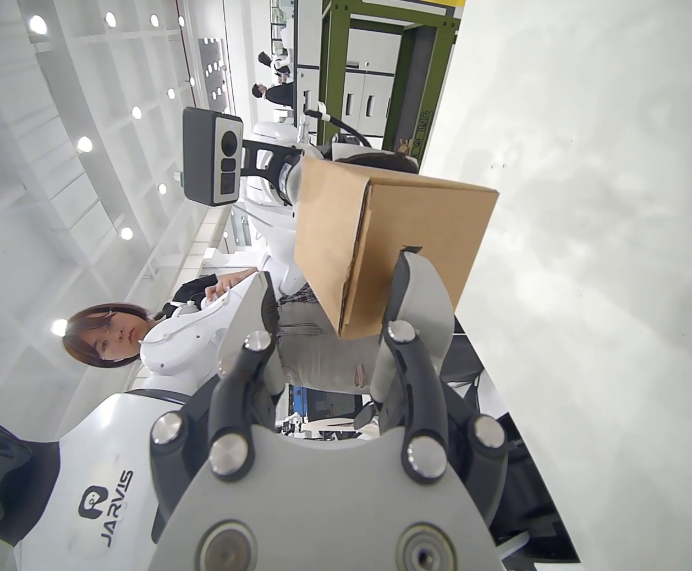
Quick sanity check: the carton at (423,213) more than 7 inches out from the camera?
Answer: no
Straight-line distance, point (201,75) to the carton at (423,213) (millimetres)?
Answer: Just about 7450 millimetres.
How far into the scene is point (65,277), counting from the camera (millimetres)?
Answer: Close to 3204 millimetres.
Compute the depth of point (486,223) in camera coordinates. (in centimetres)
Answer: Approximately 13.9 centimetres.
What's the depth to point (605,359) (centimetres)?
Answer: Roughly 23.5 centimetres.
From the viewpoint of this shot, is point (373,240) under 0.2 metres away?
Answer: yes
